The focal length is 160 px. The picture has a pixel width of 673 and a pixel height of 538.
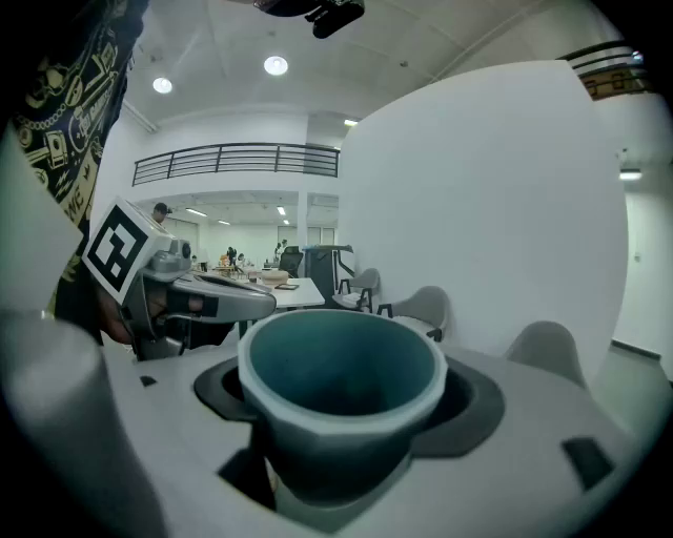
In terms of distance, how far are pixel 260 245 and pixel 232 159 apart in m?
3.521

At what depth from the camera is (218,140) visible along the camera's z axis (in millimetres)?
2865

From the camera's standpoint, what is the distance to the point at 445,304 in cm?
90.9

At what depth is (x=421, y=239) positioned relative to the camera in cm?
119.8

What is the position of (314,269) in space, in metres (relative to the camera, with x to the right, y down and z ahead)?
(-0.352, 0.034, 2.152)

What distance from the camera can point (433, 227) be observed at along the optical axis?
1068 mm

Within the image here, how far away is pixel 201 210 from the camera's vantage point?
4395mm

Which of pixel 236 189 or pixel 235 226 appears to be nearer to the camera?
pixel 236 189

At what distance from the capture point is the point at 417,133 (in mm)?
1086

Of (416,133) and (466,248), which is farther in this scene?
(416,133)

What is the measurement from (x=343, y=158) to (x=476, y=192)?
3.301 m

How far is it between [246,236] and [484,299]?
23.023 feet

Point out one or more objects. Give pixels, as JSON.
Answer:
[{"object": "cup", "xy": [339, 396]}]

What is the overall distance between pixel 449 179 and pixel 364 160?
1.701 m

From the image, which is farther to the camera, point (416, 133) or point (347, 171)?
point (347, 171)

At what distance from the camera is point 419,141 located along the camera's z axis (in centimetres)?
109.6

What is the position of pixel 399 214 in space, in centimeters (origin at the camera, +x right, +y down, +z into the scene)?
(56.9, -51.1, 146.4)

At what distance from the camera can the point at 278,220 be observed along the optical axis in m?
5.933
